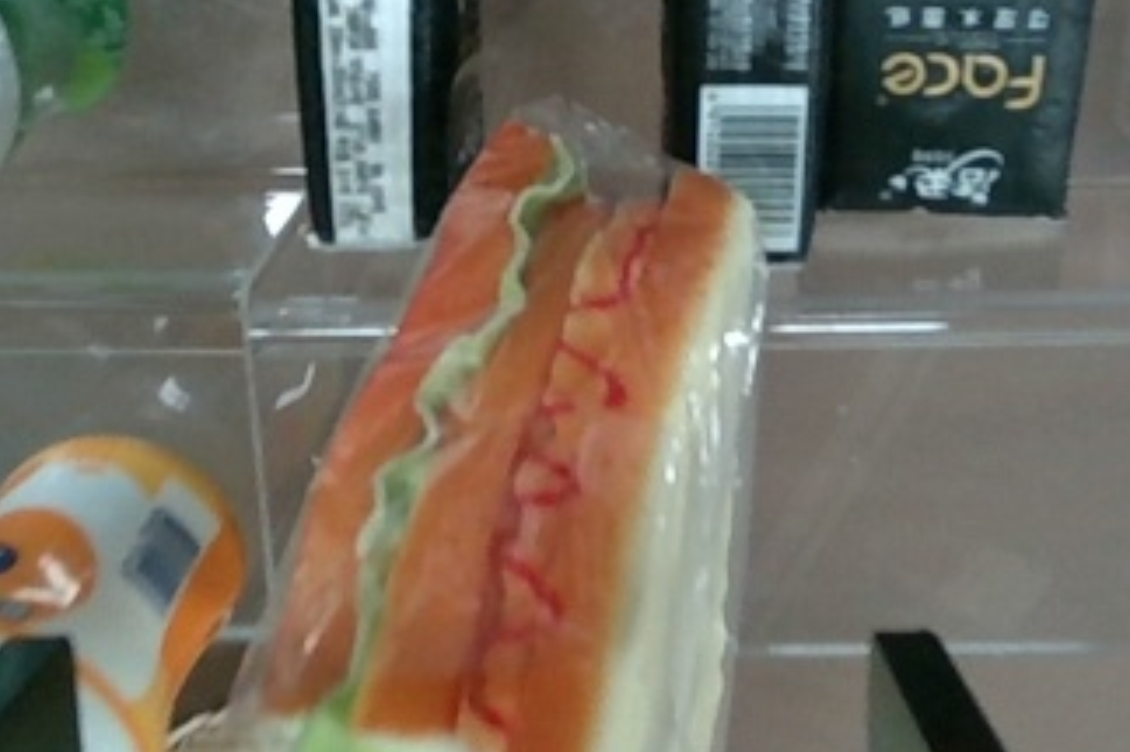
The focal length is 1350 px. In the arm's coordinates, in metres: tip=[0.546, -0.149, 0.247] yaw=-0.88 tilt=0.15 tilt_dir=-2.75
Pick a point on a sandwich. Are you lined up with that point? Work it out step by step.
Sandwich: pixel (519, 480)
Going straight down, the gripper lands at: (498, 580)
Gap right in the image: about 0.002 m
Gap up in the image: about 0.005 m
Image right, in the arm's axes = (cos(yaw), sin(yaw)) = (cos(-0.88), sin(-0.88)) = (0.637, -0.771)
Image up, in the arm's axes = (-sin(yaw), cos(yaw)) = (0.771, 0.637)
Move = gap right * image right + gap up * image up = 0.002 * (0.637, -0.771) + 0.005 * (0.771, 0.637) = (0.005, 0.002) m
Goal = tip + move = (0.546, -0.149) + (0.005, 0.002) = (0.551, -0.147) m
Distance to move = sqrt(0.005^2 + 0.002^2) = 0.005 m
Lined up (within 0.02 m)? 0.005 < 0.02, so yes
